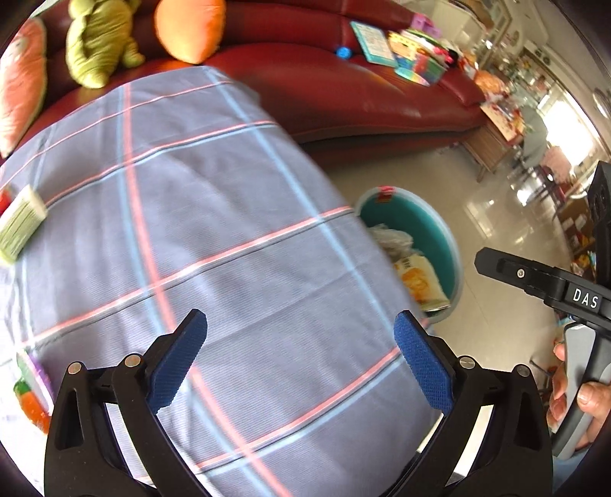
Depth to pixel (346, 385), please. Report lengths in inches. The depth is 6.5 in.
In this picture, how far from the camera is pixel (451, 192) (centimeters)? Approximately 118.4 cm.
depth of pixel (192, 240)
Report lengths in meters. Around 0.190 m.
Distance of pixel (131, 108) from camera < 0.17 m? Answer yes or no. No
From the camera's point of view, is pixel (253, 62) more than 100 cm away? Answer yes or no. No
